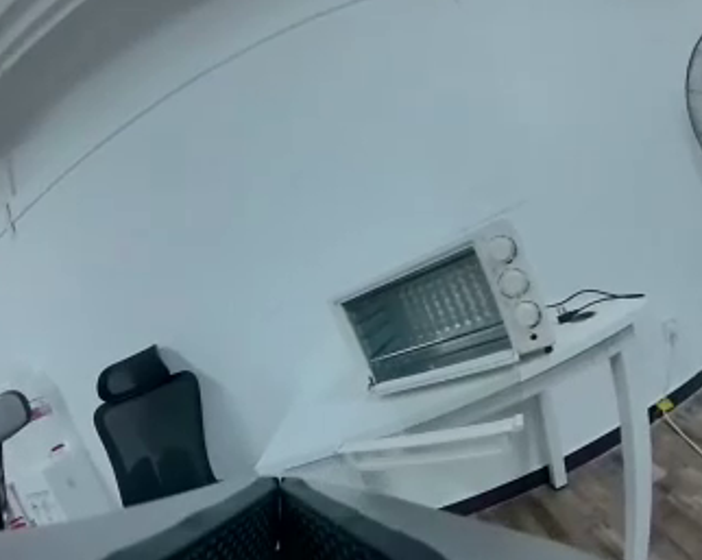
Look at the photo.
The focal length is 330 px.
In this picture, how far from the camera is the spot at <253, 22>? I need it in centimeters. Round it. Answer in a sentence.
The spot at <253, 22> lies at roughly 126 centimeters from the camera.
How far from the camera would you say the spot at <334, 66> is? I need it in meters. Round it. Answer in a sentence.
From where the picture was taken, the spot at <334, 66> is about 1.23 meters away.
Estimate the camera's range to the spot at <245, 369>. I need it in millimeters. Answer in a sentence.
From the viewpoint of this photo, the spot at <245, 369> is 1187 millimeters away.
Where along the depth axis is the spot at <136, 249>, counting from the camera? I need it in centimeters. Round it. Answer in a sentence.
The camera sees the spot at <136, 249> at a depth of 122 centimeters.
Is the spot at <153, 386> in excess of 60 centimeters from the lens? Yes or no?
Yes
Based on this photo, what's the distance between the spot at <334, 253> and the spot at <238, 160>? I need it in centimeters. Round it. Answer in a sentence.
The straight-line distance between the spot at <334, 253> and the spot at <238, 160> is 53 centimeters.
